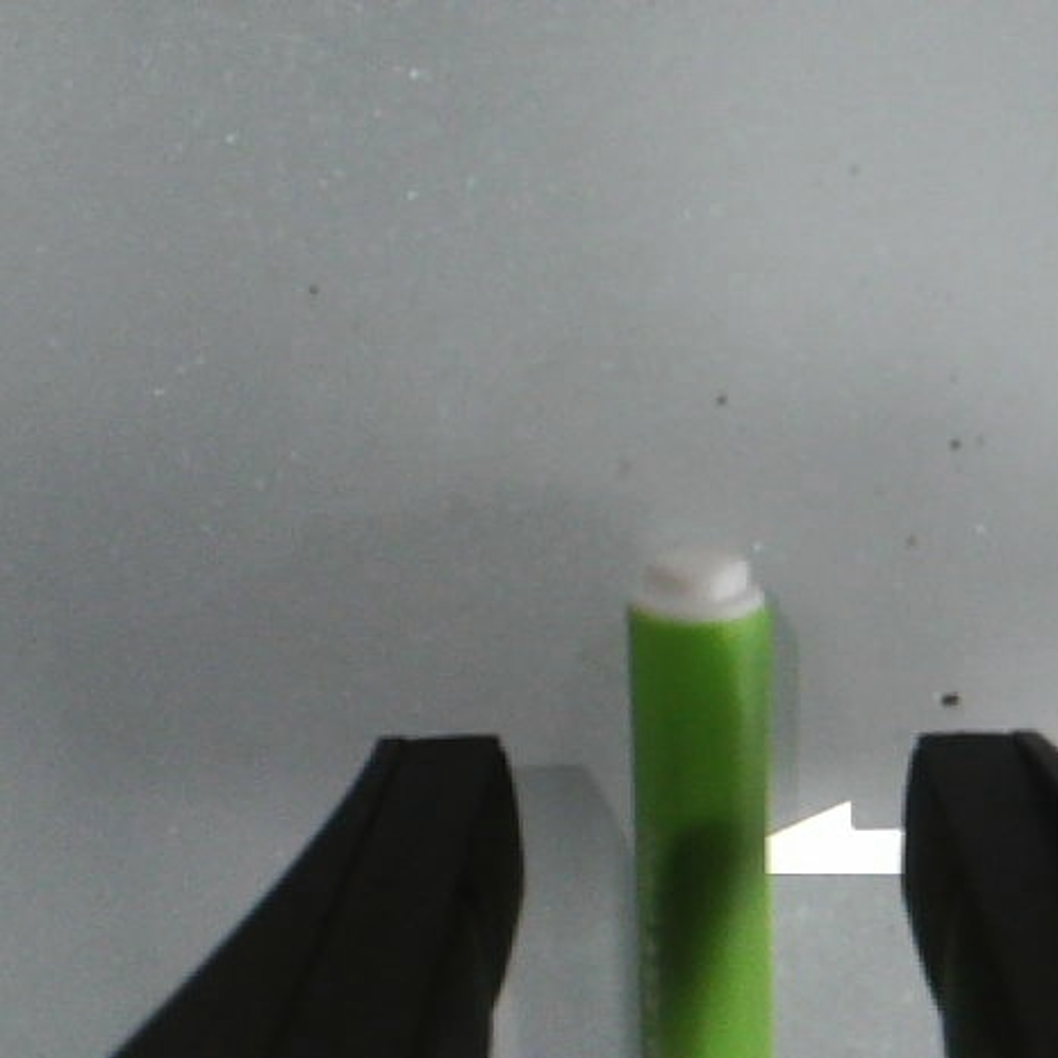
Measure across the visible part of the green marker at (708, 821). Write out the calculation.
True size ≈ 1.5 cm
Edges: (635, 821), (765, 821)
Size in the image = 765 − 635 = 130 px
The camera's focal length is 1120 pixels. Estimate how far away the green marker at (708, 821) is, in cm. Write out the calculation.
Depth = focal length × true size / size in the image = 1120 × 1.5 / 130 = 12.9 cm
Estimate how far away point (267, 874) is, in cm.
13.6
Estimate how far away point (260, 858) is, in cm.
13.6
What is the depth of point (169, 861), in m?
0.135
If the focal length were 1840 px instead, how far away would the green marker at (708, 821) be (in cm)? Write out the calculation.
Depth = focal length × true size / size in the image = 1840 × 1.5 / 130 = 21.2 cm
